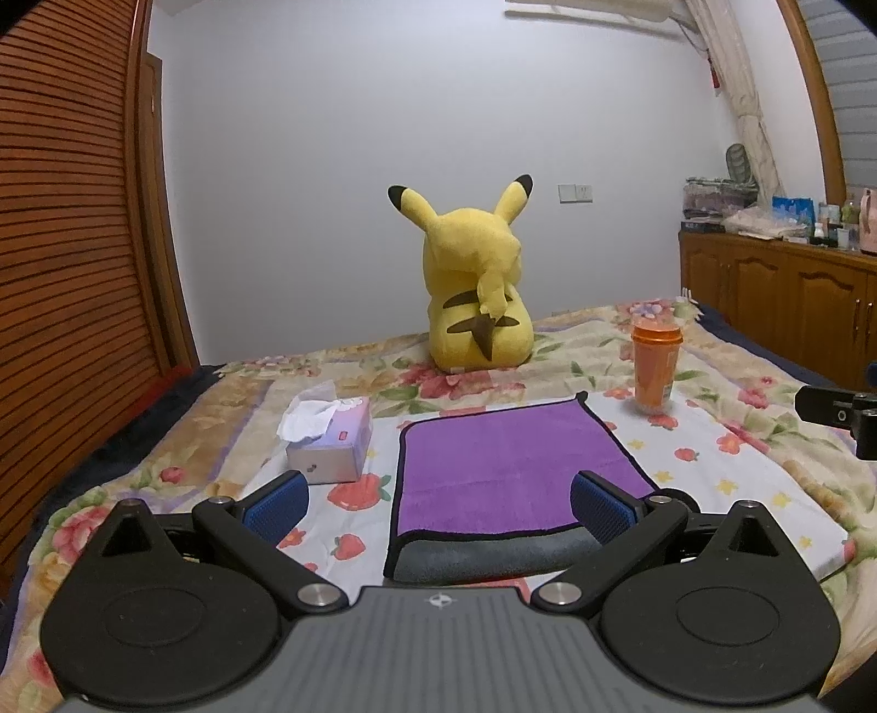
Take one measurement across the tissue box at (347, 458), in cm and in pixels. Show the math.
True size ~ 7.0 cm
Edge pixels: (326, 431), (360, 474)
Size in pixels = sqrt((360 - 326)**2 + (474 - 431)**2) = 55 px
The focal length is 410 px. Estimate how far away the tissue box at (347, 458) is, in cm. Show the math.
Depth = focal length * true size / size in pixels = 410 * 7.0 / 55 = 52.2 cm
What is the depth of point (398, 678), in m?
0.042
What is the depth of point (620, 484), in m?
0.432
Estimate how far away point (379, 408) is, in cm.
78.2
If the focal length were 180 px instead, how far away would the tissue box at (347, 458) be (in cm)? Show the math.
Depth = focal length * true size / size in pixels = 180 * 7.0 / 55 = 22.9 cm
